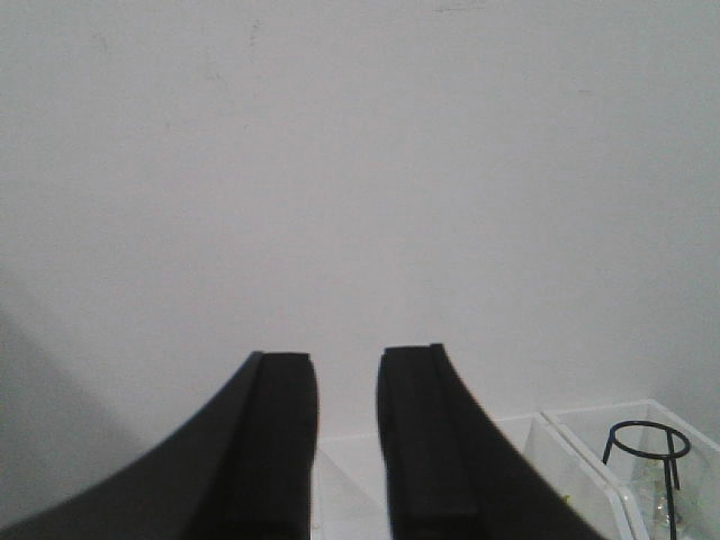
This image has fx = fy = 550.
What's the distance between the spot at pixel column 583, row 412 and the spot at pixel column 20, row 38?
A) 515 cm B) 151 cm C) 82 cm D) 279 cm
C
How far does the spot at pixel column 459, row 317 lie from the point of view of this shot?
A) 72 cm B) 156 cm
A
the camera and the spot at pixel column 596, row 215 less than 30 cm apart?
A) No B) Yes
A
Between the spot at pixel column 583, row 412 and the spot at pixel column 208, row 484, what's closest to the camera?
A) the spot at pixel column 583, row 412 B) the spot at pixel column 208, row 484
B
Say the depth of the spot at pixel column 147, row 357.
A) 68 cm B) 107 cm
A
